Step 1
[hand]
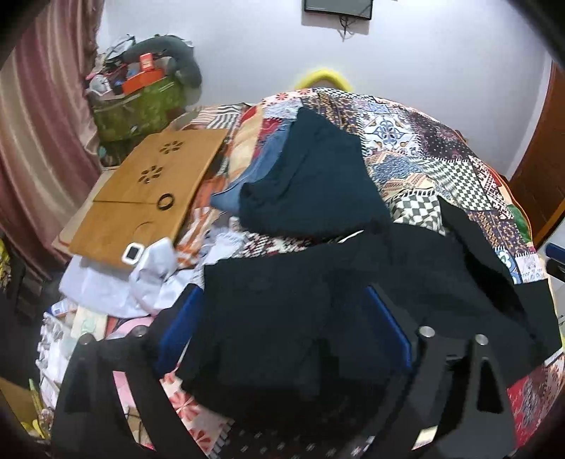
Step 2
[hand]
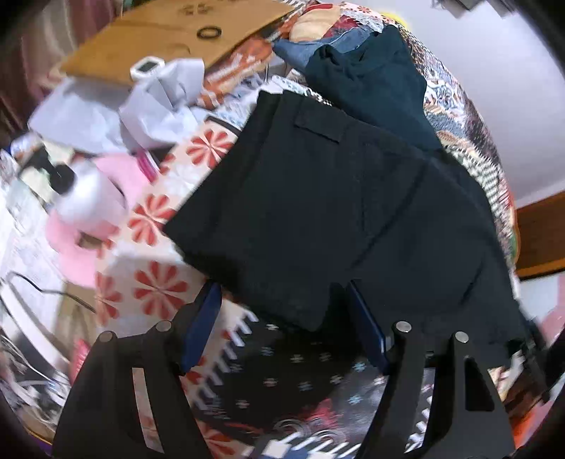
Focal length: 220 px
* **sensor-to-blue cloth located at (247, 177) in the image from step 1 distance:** 15.6 inches
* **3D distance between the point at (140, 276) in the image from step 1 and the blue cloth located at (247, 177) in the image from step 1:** 10.3 inches
